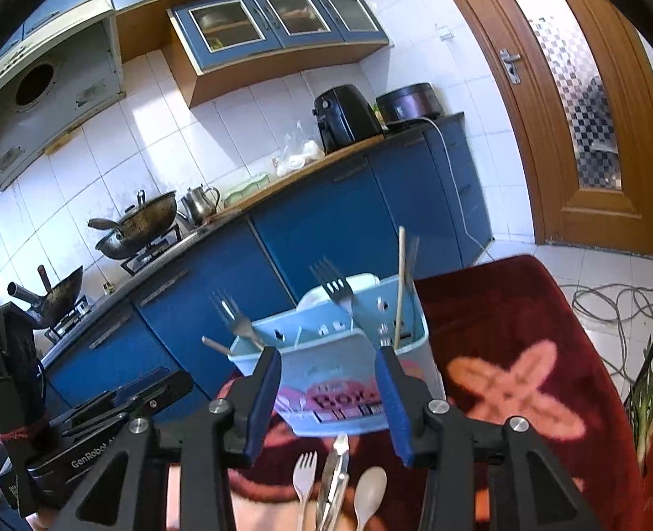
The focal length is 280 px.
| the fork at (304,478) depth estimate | 0.226 m |
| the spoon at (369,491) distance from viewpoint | 0.188 m |
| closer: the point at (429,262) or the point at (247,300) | The point at (247,300) |
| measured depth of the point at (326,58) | 1.178 m |
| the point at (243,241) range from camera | 0.717 m |
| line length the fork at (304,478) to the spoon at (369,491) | 0.074 m |
